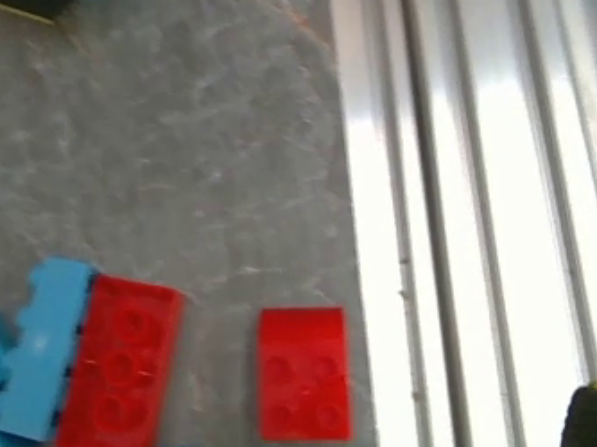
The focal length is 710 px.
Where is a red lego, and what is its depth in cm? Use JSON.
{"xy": [305, 392], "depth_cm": 24.8}
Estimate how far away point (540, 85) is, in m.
0.294
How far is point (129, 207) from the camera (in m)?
0.302
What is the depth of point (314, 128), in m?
0.301
